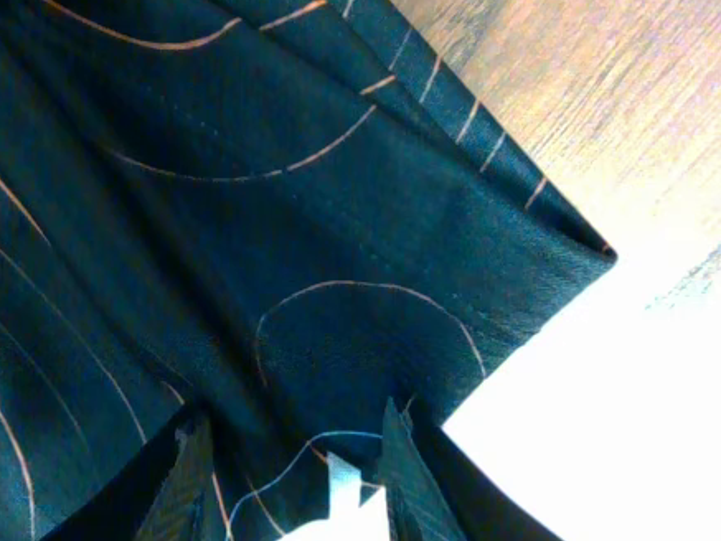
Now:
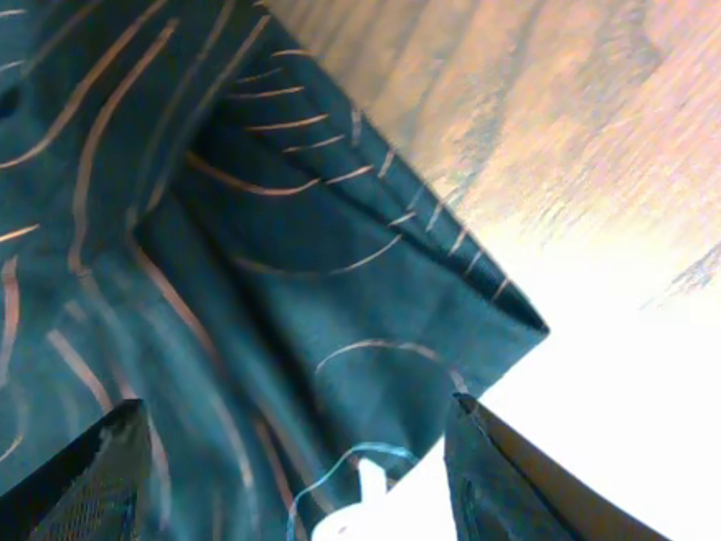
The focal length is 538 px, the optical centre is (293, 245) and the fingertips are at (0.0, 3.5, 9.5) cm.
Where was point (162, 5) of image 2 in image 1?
out of view
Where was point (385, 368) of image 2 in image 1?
[360, 319]
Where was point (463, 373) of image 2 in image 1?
[479, 325]
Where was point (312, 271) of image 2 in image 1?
[238, 175]
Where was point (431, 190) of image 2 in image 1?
[425, 37]
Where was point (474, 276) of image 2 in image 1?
[495, 174]
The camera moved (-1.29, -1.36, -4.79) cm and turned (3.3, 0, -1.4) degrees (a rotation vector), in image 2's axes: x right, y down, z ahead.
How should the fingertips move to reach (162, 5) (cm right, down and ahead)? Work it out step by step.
In image 1: out of view, so can't triangulate
Estimated depth ≈ 13.1 cm
Right of the camera = (x - centre x) * depth / focal length = (162 - 293) * 13.1 / 538 = -3.2 cm
Down from the camera = (y - centre y) * depth / focal length = (5 - 245) * 13.1 / 538 = -5.8 cm
Offset = (right, down, depth) - fingertips = (-3.2, -5.8, 13.1) - (0.0, 3.5, 9.5) = (-3.2, -9.3, 3.6) cm
Between the fingers? no
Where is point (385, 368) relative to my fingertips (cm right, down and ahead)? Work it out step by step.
In image 1: (360, 319)
Lens distortion: small
With the camera's turn undone = (360, 319) rotated by (-3.3, 0, 1.4) degrees = (358, 352)
Disparity in x = 358 - 385 = -27 px
Pixels from centre = 358 - 293 = 65 px
Depth = (focal length * move right - pixels from centre * move ahead) / disparity = (538 * (-1.29) - 65 * (-4.79)) / (-27) = (-694.02 - (-311.35)) / (-27) = -382.67 / (-27) = 14.2 cm
Right of the camera = (x - centre x) * depth / focal length = (385 - 293) * 14.2 / 538 = 2.4 cm
Down from the camera = (y - centre y) * depth / focal length = (368 - 245) * 14.2 / 538 = 3.2 cm
Offset = (right, down, depth) - fingertips = (2.4, 3.2, 14.2) - (0.0, 3.5, 9.5) = (2.4, -0.3, 4.7) cm
Between the fingers? no
